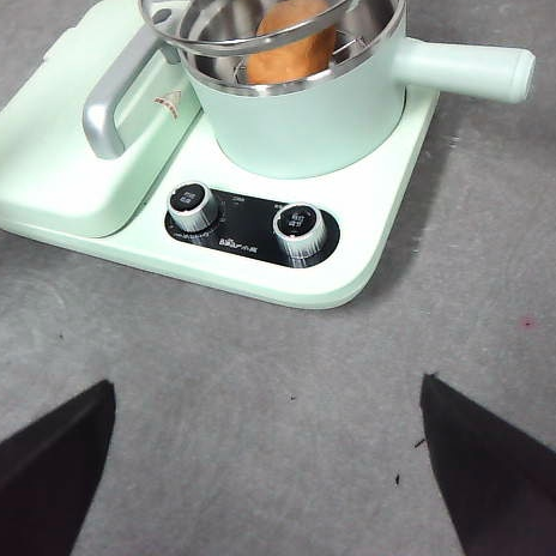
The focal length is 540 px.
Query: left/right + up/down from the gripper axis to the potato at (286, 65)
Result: Right by 12mm; up by 67mm
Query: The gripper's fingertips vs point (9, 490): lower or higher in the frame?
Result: Higher
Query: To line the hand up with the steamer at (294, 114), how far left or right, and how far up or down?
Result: Right by 17mm; up by 38mm
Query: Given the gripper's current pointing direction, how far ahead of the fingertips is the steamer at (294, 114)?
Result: Roughly 253mm
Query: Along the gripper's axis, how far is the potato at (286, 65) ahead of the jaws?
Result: Roughly 272mm
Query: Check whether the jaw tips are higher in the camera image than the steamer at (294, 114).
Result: No
